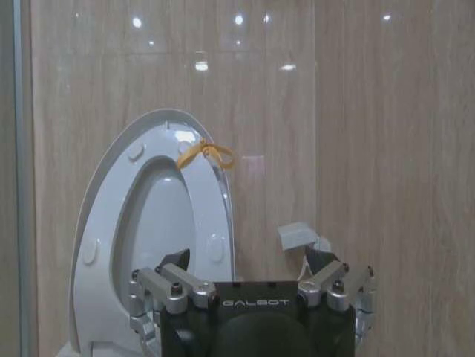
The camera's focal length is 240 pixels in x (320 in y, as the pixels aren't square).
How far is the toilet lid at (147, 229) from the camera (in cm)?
59.5
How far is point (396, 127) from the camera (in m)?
0.42
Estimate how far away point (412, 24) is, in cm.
38.7
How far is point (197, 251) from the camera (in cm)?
55.6
